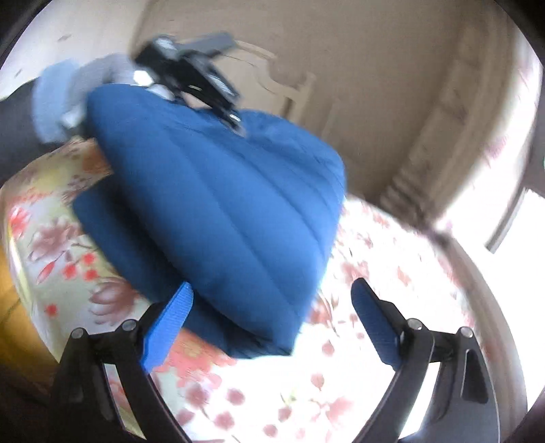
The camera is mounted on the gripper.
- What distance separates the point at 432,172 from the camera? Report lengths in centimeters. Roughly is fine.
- 73 centimeters
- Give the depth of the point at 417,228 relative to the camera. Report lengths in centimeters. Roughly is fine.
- 57 centimeters
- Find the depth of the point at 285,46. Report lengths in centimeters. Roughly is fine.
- 97 centimeters
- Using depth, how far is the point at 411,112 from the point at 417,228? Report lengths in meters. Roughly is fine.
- 0.83 meters
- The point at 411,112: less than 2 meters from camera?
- yep
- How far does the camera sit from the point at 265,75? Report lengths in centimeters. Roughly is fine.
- 107 centimeters
